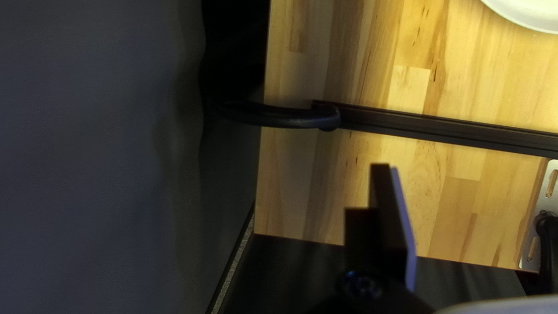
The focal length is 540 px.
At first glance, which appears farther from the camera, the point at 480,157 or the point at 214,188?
the point at 214,188

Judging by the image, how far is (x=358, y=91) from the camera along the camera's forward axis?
50.8cm

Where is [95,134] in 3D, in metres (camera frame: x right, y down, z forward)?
(-0.142, -0.017, 0.431)

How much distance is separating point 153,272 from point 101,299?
10.0 cm

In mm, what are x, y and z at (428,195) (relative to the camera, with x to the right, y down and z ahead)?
(154, 39, 534)

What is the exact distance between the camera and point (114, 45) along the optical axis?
0.442 meters

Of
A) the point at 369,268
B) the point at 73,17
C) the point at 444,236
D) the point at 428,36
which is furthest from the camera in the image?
the point at 444,236

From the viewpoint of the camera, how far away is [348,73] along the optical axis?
1.655ft

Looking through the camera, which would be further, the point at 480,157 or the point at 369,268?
the point at 480,157

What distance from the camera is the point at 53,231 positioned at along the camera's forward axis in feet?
1.303

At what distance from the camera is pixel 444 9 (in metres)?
0.471

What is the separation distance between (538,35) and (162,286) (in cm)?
46.4

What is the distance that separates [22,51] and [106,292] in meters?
0.234

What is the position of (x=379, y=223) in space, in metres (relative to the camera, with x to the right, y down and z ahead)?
(0.022, 0.014, 0.113)

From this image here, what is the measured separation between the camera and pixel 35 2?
1.141ft

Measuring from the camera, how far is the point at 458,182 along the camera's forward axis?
0.524m

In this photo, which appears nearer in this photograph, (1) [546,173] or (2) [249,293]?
(1) [546,173]

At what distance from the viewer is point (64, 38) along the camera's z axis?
1.241 feet

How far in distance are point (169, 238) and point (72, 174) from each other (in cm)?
21.0

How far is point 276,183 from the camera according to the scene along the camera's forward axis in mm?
554

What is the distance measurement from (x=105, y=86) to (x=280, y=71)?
0.161 m

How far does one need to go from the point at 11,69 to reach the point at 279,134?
0.841 ft

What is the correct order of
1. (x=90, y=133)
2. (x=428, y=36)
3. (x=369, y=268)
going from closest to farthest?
(x=369, y=268) → (x=90, y=133) → (x=428, y=36)
